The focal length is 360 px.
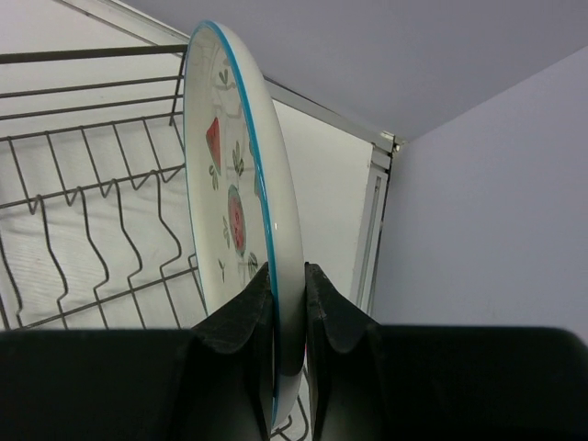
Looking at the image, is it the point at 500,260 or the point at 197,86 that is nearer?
the point at 197,86

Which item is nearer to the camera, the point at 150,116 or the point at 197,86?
the point at 197,86

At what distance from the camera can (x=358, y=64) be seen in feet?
1.434

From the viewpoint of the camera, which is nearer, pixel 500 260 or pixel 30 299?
pixel 30 299

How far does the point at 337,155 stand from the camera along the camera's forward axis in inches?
19.91

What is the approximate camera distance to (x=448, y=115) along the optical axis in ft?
1.594

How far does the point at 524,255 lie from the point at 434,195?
15.8 centimetres

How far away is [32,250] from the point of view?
334mm

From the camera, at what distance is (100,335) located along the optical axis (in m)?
0.034

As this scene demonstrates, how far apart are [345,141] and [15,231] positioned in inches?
15.80

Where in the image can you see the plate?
(234,183)

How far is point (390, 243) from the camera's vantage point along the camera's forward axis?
526mm

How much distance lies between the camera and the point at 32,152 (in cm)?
34.9

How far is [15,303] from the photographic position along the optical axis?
0.321 metres

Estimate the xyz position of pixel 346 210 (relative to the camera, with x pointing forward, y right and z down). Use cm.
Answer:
(49.5, 7.6, -1.1)

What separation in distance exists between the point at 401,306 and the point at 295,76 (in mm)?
334

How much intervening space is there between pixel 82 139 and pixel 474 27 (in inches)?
16.13

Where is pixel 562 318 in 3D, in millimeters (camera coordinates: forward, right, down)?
(294, 224, 82)
